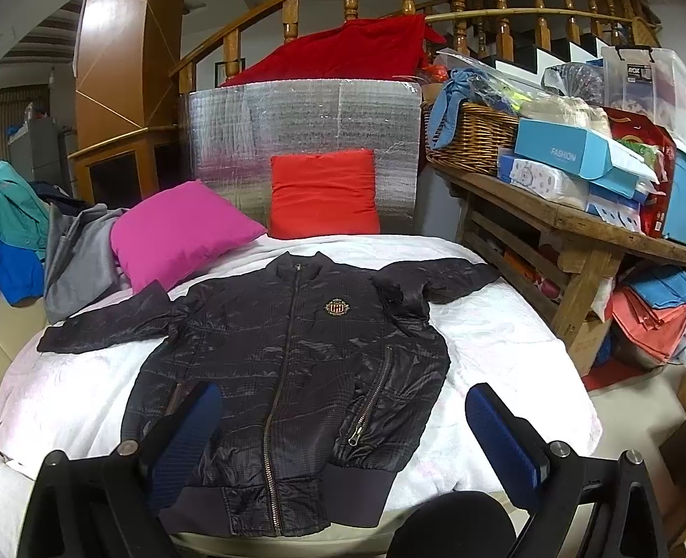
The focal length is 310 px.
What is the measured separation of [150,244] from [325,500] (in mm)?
707

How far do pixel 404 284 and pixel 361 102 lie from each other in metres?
0.892

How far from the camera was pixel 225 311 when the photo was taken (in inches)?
23.08

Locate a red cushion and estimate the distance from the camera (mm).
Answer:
[323, 193], 1100 mm

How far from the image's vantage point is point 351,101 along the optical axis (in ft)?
3.511

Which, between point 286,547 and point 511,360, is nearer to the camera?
point 286,547

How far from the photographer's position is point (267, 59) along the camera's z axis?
3.200 feet

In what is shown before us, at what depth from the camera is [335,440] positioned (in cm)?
33.2

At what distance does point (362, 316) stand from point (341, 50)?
3.505 ft

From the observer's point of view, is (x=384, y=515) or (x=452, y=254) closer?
(x=384, y=515)

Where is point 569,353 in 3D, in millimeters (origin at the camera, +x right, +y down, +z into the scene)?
(777, 242, 811)

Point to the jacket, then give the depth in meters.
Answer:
(296, 367), 0.446 meters

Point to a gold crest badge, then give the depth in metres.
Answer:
(337, 308), 0.601 metres

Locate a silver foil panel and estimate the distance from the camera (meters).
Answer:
(301, 129), 1.124 meters

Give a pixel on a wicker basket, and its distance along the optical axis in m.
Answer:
(472, 136), 0.779 m

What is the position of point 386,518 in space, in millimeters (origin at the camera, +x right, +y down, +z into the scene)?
(53, 283, 278)

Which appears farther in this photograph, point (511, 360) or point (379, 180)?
point (379, 180)

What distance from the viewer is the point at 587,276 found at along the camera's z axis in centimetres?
59.6

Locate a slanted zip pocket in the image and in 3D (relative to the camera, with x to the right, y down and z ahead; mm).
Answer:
(370, 404), at (37, 164, 375)

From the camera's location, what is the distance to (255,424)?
33.6cm

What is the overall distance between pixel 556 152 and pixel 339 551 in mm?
863

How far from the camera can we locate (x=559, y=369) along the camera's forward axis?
456 mm

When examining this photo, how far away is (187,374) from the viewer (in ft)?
1.415
